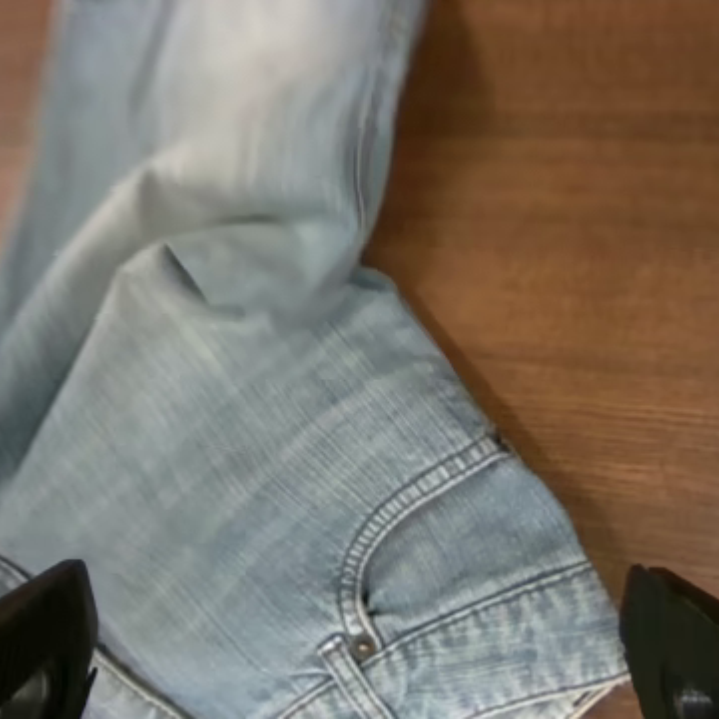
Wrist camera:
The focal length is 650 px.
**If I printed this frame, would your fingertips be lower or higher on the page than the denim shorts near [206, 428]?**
In the frame, the fingertips appear lower than the denim shorts near [206, 428].

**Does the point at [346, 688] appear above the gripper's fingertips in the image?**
No.

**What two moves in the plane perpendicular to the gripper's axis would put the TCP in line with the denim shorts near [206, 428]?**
Move the gripper 77 mm to the left and 83 mm down.

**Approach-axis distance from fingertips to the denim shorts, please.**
I'd say 187 mm.

